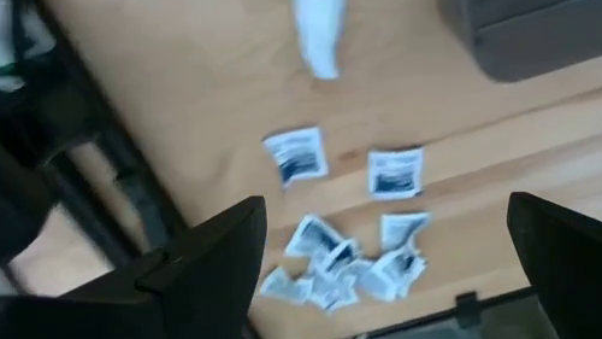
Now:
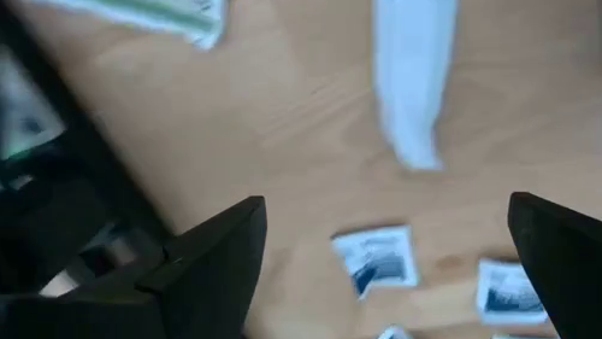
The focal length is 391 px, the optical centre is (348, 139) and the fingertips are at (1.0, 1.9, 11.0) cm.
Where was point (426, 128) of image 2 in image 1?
[329, 52]
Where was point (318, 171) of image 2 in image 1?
[253, 86]
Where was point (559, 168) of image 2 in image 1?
[414, 81]
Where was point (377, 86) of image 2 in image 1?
[296, 21]
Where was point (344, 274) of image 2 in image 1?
[272, 167]
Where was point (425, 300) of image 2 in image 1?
[333, 187]
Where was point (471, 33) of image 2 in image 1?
out of view
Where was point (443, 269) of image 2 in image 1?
[344, 161]
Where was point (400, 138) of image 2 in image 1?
[311, 59]
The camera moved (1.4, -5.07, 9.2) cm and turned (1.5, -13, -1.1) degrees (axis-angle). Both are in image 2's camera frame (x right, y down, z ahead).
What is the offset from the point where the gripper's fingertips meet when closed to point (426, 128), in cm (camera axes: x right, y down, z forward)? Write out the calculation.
Match in image 1: (329, 52)
Lens distortion: small
Without the rotation = (329, 52) rotated by (-1.5, 13, 1.1) degrees = (420, 62)
Parallax in y = 62 − 128 = -66 px
Pixels from centre = 62 − 139 = -77 px
Depth = (focal length × move down − pixels from centre × move ahead) ÷ parallax = (391 × (-5.07) − (-77) × 9.2) ÷ (-66) = (-1982.37 − (-708.4)) ÷ (-66) = -1273.97 ÷ (-66) = 19.3 cm
Right of the camera = (x − centre x) × depth ÷ focal length = (426 − 348) × 19.3 ÷ 391 = 3.9 cm
Down from the camera = (y − centre y) × depth ÷ focal length = (128 − 139) × 19.3 ÷ 391 = -0.5 cm
Offset = (right, down, depth) − fingertips = (3.9, -0.5, 19.3) − (1.0, 1.9, 11.0) = (2.9, -2.4, 8.3) cm
Between the fingers? no
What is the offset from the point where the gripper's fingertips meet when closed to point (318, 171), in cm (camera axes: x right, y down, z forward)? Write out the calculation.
Match in image 1: (253, 86)
Lens distortion: small
Without the rotation = (253, 86) rotated by (-1.5, 13, 1.1) degrees = (345, 97)
Parallax in y = 97 − 171 = -74 px
Pixels from centre = 97 − 139 = -42 px
Depth = (focal length × move down − pixels from centre × move ahead) ÷ parallax = (391 × (-5.07) − (-42) × 9.2) ÷ (-74) = (-1982.37 − (-386.4)) ÷ (-74) = -1595.97 ÷ (-74) = 21.6 cm
Right of the camera = (x − centre x) × depth ÷ focal length = (318 − 348) × 21.6 ÷ 391 = -1.7 cm
Down from the camera = (y − centre y) × depth ÷ focal length = (171 − 139) × 21.6 ÷ 391 = 1.8 cm
Offset = (right, down, depth) − fingertips = (-1.7, 1.8, 21.6) − (1.0, 1.9, 11.0) = (-2.7, -0.1, 10.6) cm
Between the fingers? no
